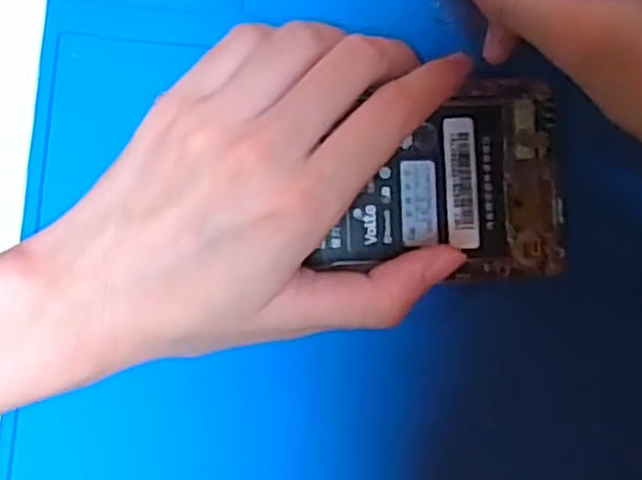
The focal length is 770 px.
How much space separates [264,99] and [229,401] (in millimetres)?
122

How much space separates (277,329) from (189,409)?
0.069m

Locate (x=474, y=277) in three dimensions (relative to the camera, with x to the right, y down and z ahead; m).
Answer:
(0.053, 0.013, 0.272)

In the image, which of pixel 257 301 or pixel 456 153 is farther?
pixel 456 153

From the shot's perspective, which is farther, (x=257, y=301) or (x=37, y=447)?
(x=37, y=447)

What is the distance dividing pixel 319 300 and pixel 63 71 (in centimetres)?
12.3

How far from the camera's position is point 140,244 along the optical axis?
22.5cm

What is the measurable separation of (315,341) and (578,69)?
13.3 cm

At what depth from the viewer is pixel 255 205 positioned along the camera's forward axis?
21.6 cm

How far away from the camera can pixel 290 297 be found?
0.766ft

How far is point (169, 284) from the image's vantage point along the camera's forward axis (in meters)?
0.227

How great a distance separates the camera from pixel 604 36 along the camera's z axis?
0.690 ft

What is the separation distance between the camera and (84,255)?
229 millimetres

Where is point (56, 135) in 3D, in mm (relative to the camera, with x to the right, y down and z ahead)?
(-94, -37, 263)

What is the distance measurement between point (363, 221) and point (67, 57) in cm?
12.0

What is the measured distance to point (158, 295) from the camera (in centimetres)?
22.8

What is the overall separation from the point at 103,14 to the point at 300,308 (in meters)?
0.128

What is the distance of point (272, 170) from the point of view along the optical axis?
0.215m

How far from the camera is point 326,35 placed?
22.9 cm

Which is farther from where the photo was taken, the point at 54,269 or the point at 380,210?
the point at 380,210

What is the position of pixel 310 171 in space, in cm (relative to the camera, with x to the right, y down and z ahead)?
(-0.3, -2.0, 21.7)
